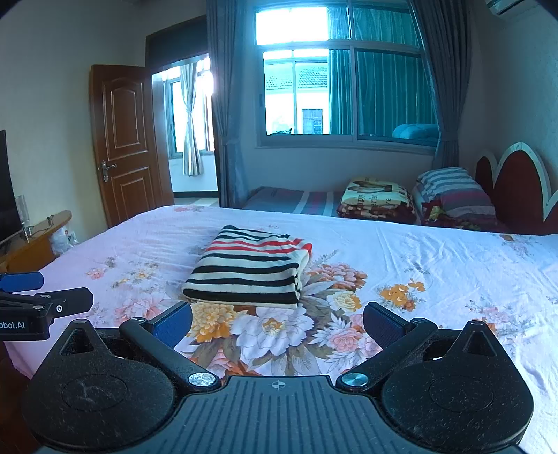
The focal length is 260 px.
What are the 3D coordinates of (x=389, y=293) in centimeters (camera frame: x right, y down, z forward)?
(17.4, 8.2, 38.0)

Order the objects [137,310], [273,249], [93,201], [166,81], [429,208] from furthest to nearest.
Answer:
[166,81]
[93,201]
[429,208]
[273,249]
[137,310]

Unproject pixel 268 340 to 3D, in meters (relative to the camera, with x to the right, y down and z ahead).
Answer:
(-0.015, 0.120, 0.301)

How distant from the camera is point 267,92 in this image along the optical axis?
2085 mm

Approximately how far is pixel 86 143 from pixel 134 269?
6.413ft

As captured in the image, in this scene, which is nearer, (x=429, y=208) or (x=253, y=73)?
(x=429, y=208)

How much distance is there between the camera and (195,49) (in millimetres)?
1799

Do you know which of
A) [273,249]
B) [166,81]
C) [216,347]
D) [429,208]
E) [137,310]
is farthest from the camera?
[166,81]

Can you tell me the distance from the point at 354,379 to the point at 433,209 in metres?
1.728

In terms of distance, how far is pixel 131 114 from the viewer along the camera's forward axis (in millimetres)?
1936

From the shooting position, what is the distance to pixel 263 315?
347 millimetres

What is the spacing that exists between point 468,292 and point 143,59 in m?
3.043

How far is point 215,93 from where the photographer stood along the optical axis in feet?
6.135

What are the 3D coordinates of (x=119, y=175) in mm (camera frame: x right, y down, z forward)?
(-1458, -598, 1962)

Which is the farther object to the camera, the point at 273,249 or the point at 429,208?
the point at 429,208

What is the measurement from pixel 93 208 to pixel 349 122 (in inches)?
93.49

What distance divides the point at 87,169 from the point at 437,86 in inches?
118.39

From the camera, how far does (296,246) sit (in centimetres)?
50.2

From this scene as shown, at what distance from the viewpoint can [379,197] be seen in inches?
60.31

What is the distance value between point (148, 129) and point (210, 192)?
1618mm

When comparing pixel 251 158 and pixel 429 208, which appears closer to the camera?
pixel 429 208

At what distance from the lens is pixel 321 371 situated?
0.252m

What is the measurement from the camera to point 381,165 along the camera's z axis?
79.01 inches
